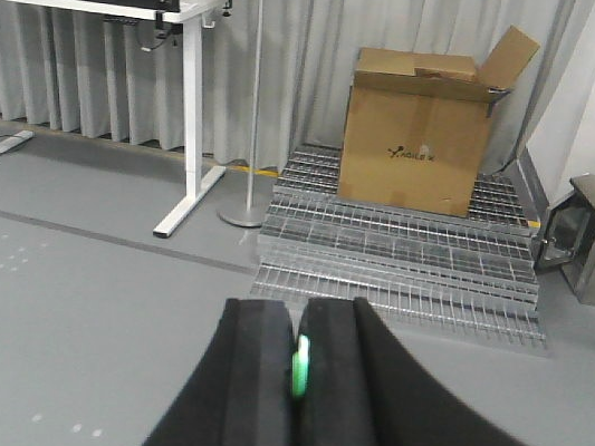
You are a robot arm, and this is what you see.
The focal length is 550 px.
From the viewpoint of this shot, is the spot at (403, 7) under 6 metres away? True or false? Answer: true
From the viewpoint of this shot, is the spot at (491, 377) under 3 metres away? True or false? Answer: true
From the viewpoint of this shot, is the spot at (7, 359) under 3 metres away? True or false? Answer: true
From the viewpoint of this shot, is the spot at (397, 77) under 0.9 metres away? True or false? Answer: false
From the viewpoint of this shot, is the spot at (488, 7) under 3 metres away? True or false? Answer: true
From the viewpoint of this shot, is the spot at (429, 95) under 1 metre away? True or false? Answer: false
